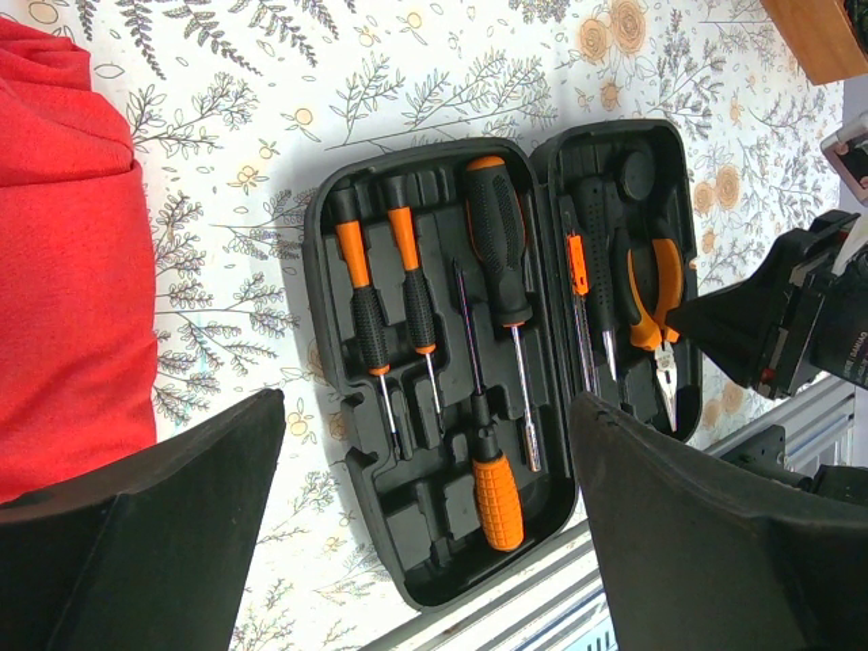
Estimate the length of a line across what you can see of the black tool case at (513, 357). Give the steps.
Physical size ~ 25.0 cm
Opposite edges: (484, 138), (539, 542)
Size in the image = sqrt((539 - 484)**2 + (542 - 138)**2) = 408 px
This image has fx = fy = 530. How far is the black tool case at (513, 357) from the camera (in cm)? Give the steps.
Distance from the camera = focal length * physical size / size in the image = 530 * 25.0 / 408 = 32.5 cm
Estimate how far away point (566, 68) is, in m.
0.351
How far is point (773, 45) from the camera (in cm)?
49.1
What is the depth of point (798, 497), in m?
0.076
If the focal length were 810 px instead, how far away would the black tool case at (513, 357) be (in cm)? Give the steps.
Distance from the camera = focal length * physical size / size in the image = 810 * 25.0 / 408 = 49.6 cm
